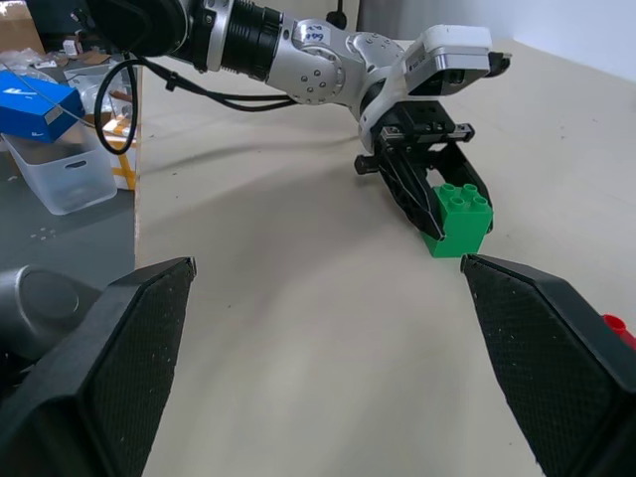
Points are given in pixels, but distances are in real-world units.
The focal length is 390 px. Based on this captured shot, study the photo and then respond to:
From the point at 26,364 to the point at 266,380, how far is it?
263 mm

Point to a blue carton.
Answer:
(34, 96)

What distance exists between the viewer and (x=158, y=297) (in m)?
0.080

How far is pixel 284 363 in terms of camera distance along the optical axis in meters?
0.206

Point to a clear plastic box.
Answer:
(66, 169)

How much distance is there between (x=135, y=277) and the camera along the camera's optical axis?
0.264 ft

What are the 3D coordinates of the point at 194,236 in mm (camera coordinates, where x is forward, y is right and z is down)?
(274, -81, 0)

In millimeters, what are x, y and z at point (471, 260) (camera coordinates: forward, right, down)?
(102, 42, 6)

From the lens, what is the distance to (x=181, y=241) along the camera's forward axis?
0.878 ft

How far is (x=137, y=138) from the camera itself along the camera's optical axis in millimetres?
388

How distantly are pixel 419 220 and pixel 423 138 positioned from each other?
0.060 meters

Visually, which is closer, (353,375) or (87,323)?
(87,323)

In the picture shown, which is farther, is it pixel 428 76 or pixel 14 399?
pixel 428 76

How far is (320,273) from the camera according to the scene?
25.7cm

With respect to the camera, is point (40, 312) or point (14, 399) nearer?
point (14, 399)

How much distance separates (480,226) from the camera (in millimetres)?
252

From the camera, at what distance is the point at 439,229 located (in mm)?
250

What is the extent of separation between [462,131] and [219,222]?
7.60 inches

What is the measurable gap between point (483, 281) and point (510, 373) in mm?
23
